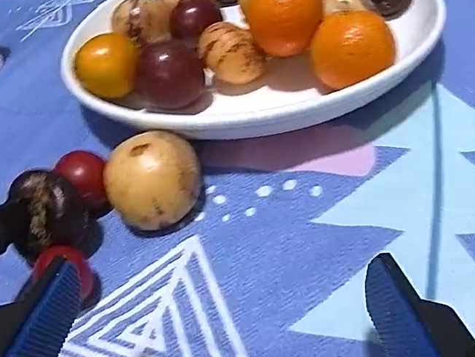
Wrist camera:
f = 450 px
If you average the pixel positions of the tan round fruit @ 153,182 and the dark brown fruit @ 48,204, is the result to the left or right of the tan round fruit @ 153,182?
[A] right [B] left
B
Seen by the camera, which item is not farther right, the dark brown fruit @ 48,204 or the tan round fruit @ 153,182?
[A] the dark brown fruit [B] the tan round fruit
A
